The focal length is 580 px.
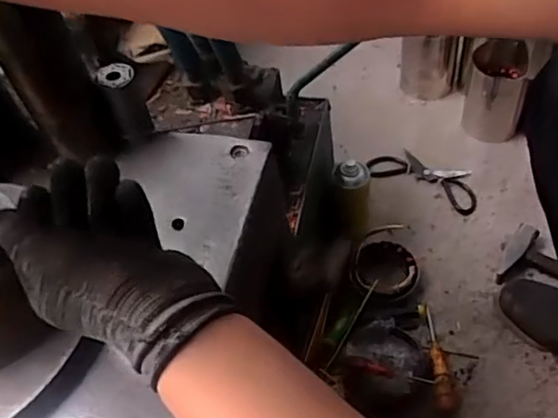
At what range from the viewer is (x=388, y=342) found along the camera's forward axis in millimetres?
882

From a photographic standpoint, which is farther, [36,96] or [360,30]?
[36,96]

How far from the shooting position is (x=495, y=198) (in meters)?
1.08

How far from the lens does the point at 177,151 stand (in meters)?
0.62

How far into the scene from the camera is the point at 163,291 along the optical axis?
32.9 cm

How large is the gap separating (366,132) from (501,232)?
0.34m

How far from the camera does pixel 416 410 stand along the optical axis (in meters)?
0.82

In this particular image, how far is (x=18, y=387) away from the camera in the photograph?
446mm

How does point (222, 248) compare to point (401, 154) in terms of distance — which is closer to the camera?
point (222, 248)

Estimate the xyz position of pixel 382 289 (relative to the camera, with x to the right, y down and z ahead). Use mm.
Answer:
(168, 132, 934)

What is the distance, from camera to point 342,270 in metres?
0.99

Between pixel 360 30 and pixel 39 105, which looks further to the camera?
pixel 39 105

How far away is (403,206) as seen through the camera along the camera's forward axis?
1091mm

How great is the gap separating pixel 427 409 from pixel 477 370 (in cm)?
11.1

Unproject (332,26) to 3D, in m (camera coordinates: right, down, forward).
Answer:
(0.029, -0.096, 0.316)

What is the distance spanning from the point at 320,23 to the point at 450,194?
84.9 cm

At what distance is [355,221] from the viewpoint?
1066 millimetres

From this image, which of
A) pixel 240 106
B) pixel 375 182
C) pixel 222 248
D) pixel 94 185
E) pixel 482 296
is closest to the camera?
pixel 94 185

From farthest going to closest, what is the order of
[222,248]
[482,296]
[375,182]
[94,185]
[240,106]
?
[375,182] > [482,296] > [240,106] > [222,248] > [94,185]

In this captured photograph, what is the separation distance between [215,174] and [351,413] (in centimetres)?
33.0

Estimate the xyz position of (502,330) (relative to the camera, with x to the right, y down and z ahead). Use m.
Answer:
(0.365, 0.198, 0.910)

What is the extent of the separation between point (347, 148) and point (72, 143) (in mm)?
700

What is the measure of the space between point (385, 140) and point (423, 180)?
13.0cm
